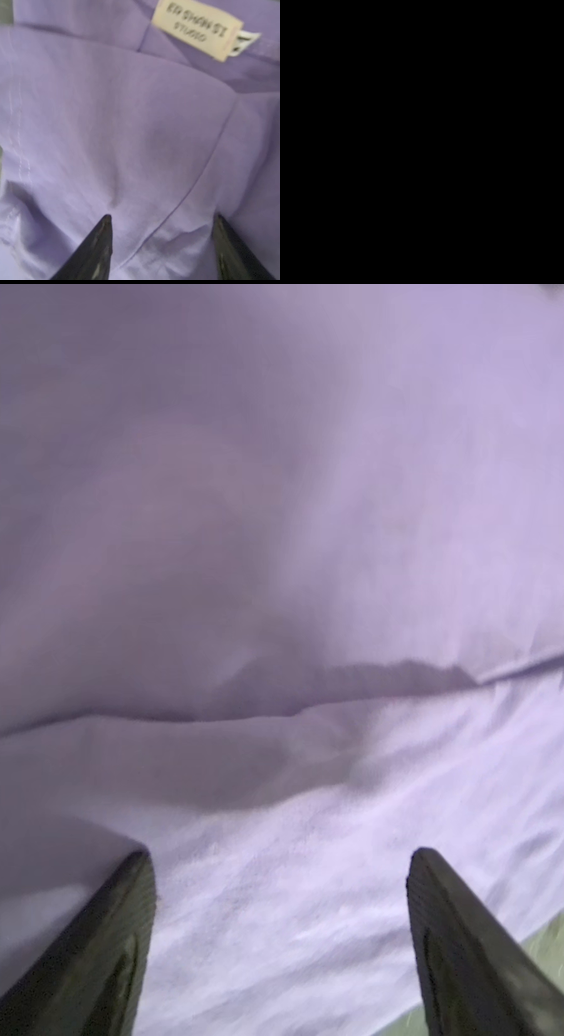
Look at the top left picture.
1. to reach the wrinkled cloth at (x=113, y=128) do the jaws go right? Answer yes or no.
No.
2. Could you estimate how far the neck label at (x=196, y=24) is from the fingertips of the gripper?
That's about 3.7 inches.
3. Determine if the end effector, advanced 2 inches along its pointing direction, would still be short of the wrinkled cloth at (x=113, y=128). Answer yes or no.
No.
